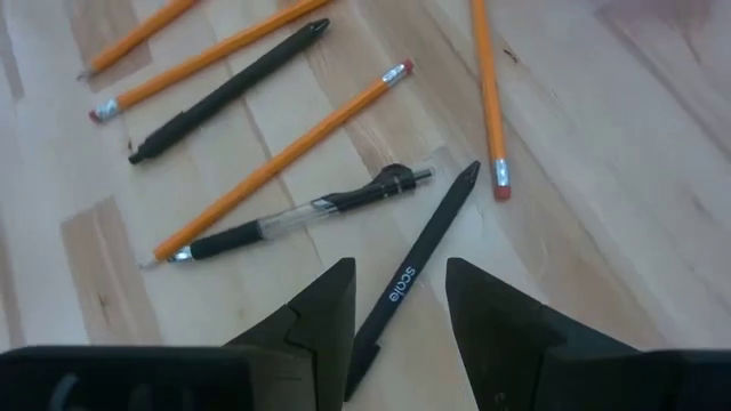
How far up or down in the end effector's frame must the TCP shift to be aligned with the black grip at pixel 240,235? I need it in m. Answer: 0.025 m down
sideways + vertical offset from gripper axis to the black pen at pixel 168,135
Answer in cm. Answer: 12.6 cm to the left, 2.0 cm up
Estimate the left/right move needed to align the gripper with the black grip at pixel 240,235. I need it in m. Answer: 0.076 m to the left
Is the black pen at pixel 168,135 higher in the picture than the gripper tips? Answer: Yes
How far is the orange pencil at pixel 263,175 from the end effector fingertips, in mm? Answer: About 120 mm
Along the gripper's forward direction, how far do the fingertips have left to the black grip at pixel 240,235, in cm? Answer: About 7.8 cm
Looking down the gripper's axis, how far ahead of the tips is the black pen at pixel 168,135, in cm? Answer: About 11.9 cm
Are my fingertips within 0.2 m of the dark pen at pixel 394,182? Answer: Yes
